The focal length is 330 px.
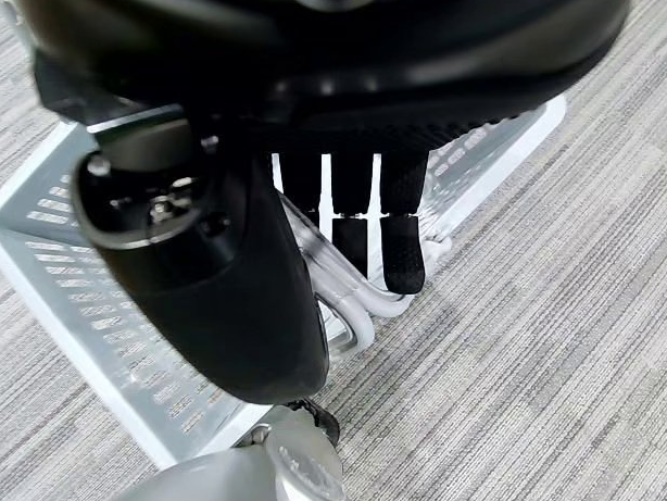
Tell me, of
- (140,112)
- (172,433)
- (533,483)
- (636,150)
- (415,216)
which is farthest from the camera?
(636,150)

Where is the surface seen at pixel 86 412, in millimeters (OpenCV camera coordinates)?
(-457, 300, 592)

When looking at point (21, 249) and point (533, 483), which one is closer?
point (21, 249)

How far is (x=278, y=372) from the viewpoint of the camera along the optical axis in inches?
3.06

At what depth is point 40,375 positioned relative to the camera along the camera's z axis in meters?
0.626

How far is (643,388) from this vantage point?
0.511m

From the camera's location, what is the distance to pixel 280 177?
4.86 inches

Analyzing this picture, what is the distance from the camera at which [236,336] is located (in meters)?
0.066

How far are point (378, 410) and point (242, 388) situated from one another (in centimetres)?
52.4

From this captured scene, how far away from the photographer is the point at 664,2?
770 millimetres

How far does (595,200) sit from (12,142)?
4.370ft

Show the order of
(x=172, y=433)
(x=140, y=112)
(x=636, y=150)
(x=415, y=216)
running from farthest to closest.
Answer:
(x=636, y=150), (x=172, y=433), (x=415, y=216), (x=140, y=112)

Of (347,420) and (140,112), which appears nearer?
(140,112)

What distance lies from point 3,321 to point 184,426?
0.708 meters

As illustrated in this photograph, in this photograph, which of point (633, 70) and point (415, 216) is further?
point (633, 70)

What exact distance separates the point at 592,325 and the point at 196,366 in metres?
0.671

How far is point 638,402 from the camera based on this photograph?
1.658ft

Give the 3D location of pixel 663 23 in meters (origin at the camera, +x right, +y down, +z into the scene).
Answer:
(0.754, -0.519, 0.747)

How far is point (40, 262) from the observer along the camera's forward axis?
10.96 inches

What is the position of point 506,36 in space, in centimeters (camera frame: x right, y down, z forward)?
(2.5, -3.0, 4.8)

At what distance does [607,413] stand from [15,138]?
4.540 feet

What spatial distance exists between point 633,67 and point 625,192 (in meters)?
0.316

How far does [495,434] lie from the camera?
20.20 inches
